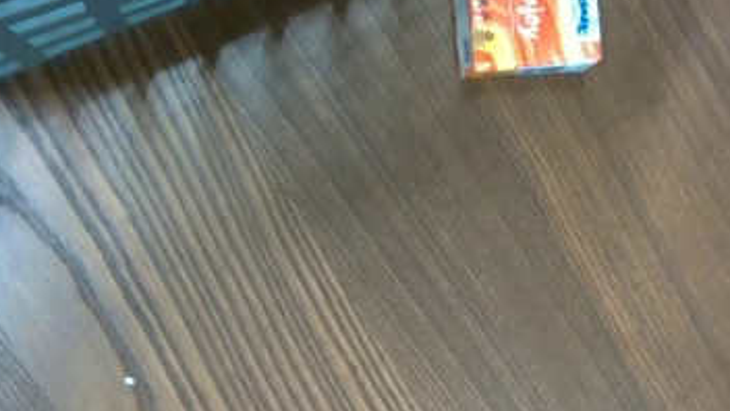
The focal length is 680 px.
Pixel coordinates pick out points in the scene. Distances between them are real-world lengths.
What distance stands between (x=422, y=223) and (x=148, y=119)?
0.148 meters

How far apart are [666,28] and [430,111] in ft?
0.509

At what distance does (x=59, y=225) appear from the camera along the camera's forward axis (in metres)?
0.333

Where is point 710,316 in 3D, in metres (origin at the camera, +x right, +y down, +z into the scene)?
(0.208, 0.067, 0.391)

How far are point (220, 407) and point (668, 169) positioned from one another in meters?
0.287

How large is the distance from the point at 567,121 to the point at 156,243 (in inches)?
9.13

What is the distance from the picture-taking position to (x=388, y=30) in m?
0.366

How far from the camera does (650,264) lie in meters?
0.386

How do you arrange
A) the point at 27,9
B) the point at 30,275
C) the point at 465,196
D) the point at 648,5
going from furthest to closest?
the point at 648,5 > the point at 465,196 > the point at 30,275 > the point at 27,9

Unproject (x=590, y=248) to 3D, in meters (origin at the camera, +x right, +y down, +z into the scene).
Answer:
(0.129, 0.025, 0.380)

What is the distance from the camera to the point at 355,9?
364 mm

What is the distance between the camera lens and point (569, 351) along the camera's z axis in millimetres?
374

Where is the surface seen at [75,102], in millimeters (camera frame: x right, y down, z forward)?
(-139, -49, 337)

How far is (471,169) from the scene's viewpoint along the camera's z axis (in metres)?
0.370

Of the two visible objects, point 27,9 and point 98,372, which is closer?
point 27,9

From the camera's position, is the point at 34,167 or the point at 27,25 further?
the point at 34,167

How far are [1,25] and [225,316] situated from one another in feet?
0.545

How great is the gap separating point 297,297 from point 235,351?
0.136 feet

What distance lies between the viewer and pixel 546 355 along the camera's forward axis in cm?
37.1

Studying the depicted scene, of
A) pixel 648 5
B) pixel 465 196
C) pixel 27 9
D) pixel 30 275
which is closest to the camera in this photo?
pixel 27 9

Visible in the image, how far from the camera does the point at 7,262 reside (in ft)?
1.075

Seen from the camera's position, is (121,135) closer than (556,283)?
Yes

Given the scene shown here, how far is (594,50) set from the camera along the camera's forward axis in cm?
36.0
